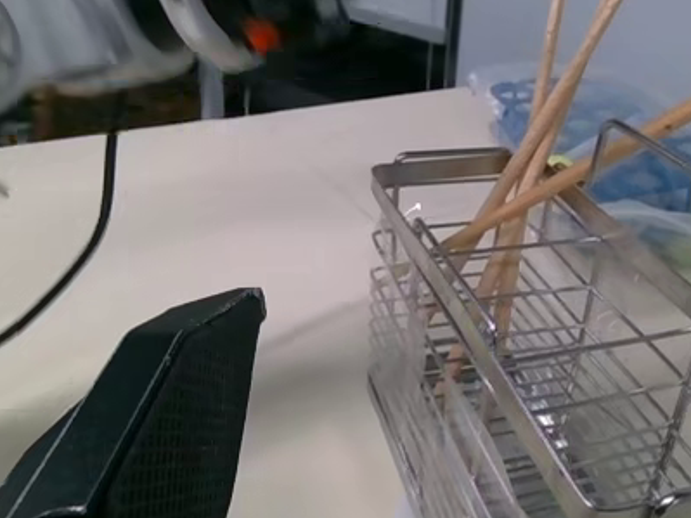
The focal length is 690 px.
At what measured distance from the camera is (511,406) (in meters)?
0.195

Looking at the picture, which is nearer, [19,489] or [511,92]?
[19,489]

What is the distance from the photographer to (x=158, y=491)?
0.219 feet

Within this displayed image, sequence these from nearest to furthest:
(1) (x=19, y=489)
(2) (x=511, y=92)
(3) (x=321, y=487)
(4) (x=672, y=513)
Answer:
1. (1) (x=19, y=489)
2. (4) (x=672, y=513)
3. (3) (x=321, y=487)
4. (2) (x=511, y=92)

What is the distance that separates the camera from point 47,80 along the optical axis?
0.885ft

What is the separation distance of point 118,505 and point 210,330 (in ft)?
0.082

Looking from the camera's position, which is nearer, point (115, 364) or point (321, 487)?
point (115, 364)

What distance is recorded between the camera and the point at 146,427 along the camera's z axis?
2.55 inches

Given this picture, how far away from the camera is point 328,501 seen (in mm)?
324

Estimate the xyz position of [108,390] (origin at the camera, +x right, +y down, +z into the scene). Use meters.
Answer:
(-0.023, 0.013, 0.070)

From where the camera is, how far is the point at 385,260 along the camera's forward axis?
0.988 ft

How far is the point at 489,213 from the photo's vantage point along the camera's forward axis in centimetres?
30.8

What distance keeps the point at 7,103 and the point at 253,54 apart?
0.311 feet

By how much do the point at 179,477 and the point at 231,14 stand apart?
212mm

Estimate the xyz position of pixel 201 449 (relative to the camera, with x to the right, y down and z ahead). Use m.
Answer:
(-0.016, 0.021, 0.077)

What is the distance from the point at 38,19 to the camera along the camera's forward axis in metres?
0.257

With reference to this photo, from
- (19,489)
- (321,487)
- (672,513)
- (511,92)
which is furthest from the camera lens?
(511,92)

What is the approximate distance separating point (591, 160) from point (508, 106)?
1.220 ft

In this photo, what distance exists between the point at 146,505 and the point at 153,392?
10 mm

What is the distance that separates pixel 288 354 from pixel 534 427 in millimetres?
255

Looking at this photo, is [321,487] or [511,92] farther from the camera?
[511,92]

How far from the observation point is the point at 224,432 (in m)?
0.085

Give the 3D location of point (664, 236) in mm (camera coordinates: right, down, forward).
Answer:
(239, -17, 497)
